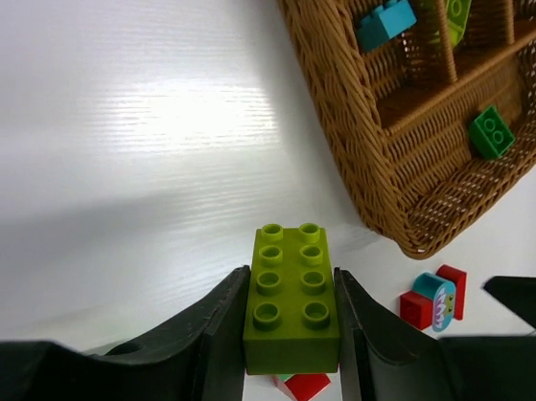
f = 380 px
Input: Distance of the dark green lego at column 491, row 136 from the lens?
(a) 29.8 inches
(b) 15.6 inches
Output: (b) 15.6 inches
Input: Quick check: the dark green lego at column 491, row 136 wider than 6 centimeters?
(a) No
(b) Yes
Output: (a) No
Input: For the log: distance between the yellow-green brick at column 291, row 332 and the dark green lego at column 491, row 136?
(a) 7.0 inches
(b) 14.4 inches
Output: (b) 14.4 inches
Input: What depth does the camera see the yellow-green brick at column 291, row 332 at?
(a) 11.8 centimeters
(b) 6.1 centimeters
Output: (a) 11.8 centimeters
